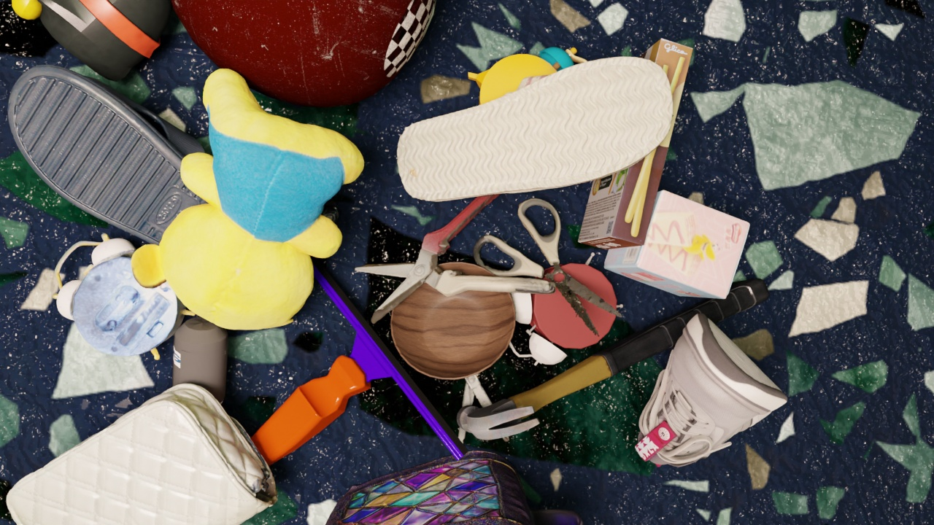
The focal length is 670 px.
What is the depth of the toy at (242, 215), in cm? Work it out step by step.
Edge pixels: (294, 120), (210, 322)
True size across the line of sight ≈ 18.2 cm
Size in pixels = √((294 - 210)² + (322 - 120)²) = 219 px
Depth = focal length × true size / size in pixels = 670 × 18.2 / 219 = 55.7 cm
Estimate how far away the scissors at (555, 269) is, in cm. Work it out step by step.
Edge pixels: (518, 207), (621, 317)
True size across the line of sight ≈ 14.5 cm
Size in pixels = √((621 - 518)² + (317 - 207)²) = 151 px
Depth = focal length × true size / size in pixels = 670 × 14.5 / 151 = 64.3 cm
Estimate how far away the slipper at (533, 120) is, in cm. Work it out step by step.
Edge pixels: (403, 187), (670, 92)
True size across the line of sight ≈ 26.6 cm
Size in pixels = √((670 - 403)² + (187 - 92)²) = 283 px
Depth = focal length × true size / size in pixels = 670 × 26.6 / 283 = 63.0 cm
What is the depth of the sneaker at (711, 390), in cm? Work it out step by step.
Edge pixels: (641, 457), (745, 354)
True size across the line of sight ≈ 13.1 cm
Size in pixels = √((745 - 641)² + (457 - 354)²) = 146 px
Depth = focal length × true size / size in pixels = 670 × 13.1 / 146 = 60.1 cm
